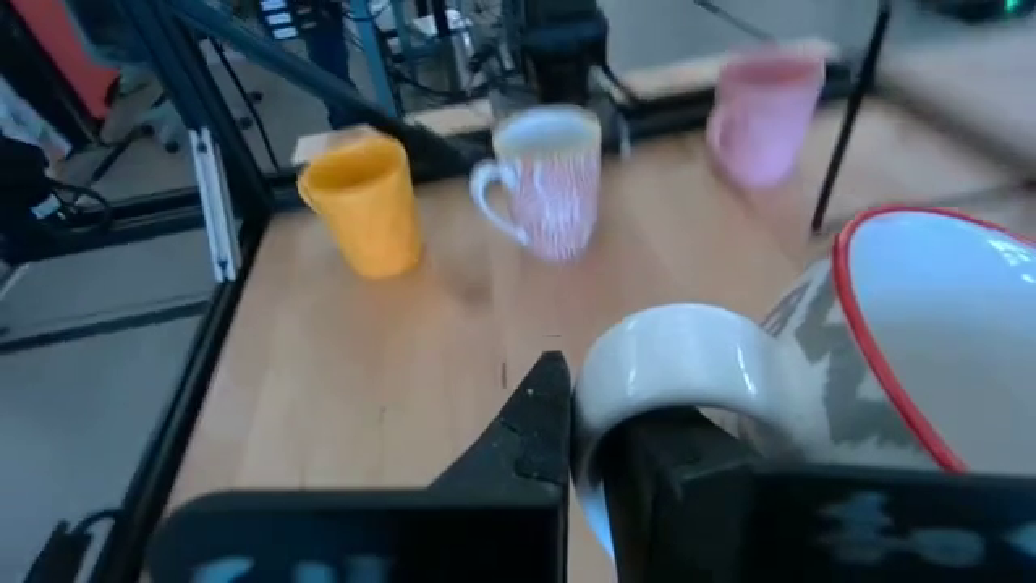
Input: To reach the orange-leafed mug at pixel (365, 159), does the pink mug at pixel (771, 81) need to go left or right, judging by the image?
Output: Left.
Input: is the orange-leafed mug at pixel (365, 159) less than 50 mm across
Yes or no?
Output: No.
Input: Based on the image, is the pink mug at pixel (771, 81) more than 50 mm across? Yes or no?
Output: Yes.
